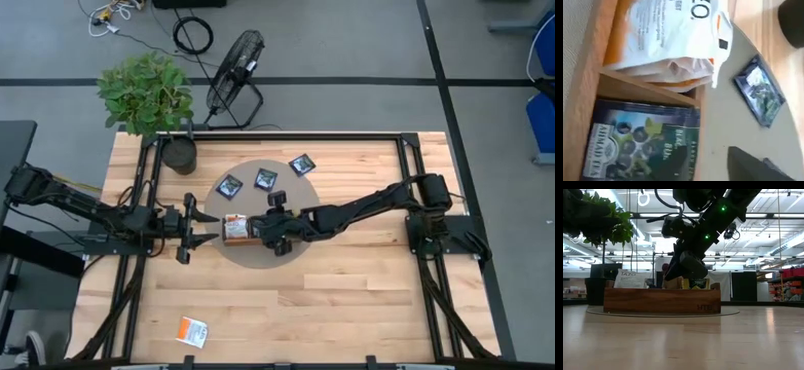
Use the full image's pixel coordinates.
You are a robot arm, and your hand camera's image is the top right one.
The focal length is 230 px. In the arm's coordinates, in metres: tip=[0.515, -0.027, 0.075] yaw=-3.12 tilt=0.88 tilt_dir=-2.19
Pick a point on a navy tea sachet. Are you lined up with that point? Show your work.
Navy tea sachet: pixel (642, 158)
Where the gripper would land, going straight down: (639, 167)
Error right in the image ~ -0.014 m
Error up in the image ~ 0.002 m
Image right, in the arm's axes = (cos(yaw), sin(yaw)) = (cos(-3.12), sin(-3.12)) = (-1.000, -0.022)
Image up, in the arm's axes = (-sin(yaw), cos(yaw)) = (0.022, -1.000)
Move = error right * image right + error up * image up = -0.014 * (-1.000, -0.022) + 0.002 * (0.022, -1.000) = (0.014, -0.002) m
New position = tip + move = (0.515, -0.027) + (0.014, -0.002) = (0.529, -0.029) m
Distance to move = sqrt(0.014**2 + (-0.002)**2) = 0.014 m
Lined up (within 0.02 m)? 0.014 < 0.02, so yes
